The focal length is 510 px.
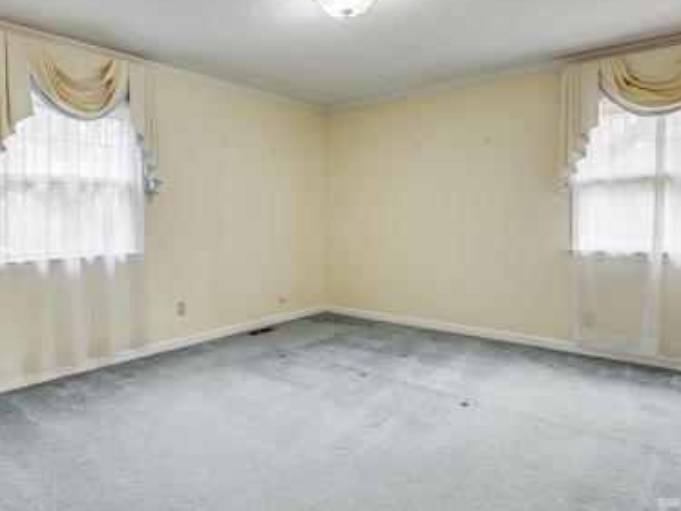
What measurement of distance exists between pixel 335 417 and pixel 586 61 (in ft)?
11.2

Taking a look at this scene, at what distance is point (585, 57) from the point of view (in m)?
4.34

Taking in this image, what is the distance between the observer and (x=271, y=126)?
17.2ft

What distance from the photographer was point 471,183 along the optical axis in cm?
502

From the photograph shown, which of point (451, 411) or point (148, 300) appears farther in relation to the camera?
point (148, 300)

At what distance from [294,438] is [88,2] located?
109 inches

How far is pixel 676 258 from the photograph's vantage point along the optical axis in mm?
4172

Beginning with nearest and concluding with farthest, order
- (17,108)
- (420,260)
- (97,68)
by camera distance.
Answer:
(17,108), (97,68), (420,260)

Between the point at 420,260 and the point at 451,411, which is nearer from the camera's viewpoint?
the point at 451,411

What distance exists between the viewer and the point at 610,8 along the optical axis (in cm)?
339

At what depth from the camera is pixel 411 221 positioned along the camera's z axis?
17.8 ft

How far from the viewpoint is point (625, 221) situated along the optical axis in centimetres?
434

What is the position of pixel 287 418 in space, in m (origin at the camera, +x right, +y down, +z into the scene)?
(-0.33, 0.93, 2.99)

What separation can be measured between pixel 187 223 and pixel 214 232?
13.7 inches

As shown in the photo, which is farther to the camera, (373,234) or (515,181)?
(373,234)

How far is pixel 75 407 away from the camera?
9.73ft

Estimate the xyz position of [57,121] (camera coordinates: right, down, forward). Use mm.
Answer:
(-2028, -961, 3314)

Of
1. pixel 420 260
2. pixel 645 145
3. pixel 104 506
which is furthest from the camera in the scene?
pixel 420 260

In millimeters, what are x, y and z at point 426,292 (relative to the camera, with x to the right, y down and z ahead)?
(816, 355, 5382)

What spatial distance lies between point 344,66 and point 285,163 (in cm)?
145

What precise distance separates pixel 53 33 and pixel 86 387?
2489 mm

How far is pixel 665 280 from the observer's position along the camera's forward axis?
4229 mm

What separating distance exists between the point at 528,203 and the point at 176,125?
10.4 ft
